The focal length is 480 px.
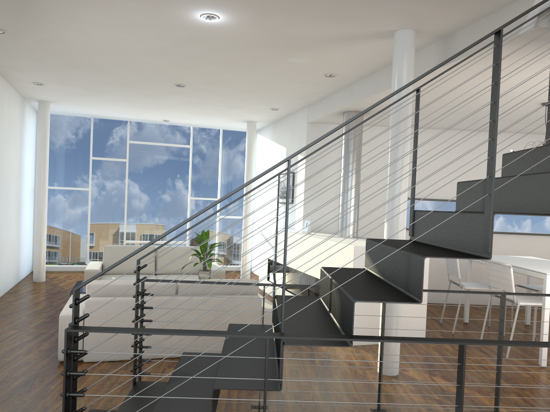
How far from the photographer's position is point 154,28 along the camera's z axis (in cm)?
346

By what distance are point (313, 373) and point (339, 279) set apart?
139 centimetres

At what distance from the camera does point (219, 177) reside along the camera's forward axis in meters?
8.08

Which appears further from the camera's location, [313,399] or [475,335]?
[475,335]

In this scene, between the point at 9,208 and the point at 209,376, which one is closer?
the point at 209,376

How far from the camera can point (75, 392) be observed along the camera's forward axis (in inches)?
66.8

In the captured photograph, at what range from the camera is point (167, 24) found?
133 inches

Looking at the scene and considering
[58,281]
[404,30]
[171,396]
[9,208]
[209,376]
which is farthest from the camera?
[58,281]

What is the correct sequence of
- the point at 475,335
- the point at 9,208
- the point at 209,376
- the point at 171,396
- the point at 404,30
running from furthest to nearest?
1. the point at 9,208
2. the point at 475,335
3. the point at 404,30
4. the point at 209,376
5. the point at 171,396

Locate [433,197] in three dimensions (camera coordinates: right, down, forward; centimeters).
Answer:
(200, -26, 601)

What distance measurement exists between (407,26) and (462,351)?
7.74ft

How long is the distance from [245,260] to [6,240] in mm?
3190

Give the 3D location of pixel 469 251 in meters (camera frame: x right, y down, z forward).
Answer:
(0.77, 0.13, 1.89)

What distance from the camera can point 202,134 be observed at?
7.99m

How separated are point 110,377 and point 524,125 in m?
5.09

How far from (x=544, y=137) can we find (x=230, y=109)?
403 cm

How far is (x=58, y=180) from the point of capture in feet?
24.0

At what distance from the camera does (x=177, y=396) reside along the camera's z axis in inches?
79.1

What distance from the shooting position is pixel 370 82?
173 inches

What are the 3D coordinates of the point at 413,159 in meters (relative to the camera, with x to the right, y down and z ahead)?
(0.76, -0.33, 2.60)

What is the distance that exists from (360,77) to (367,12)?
1513 millimetres

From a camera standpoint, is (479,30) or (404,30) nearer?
(479,30)

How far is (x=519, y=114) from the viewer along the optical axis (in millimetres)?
4901
